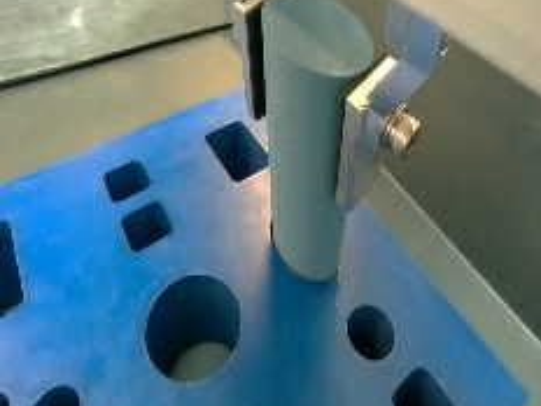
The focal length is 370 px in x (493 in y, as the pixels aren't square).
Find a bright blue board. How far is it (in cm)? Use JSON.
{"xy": [294, 390], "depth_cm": 15.4}
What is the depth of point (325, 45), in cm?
11.8
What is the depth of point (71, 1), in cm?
36.3
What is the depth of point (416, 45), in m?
0.101
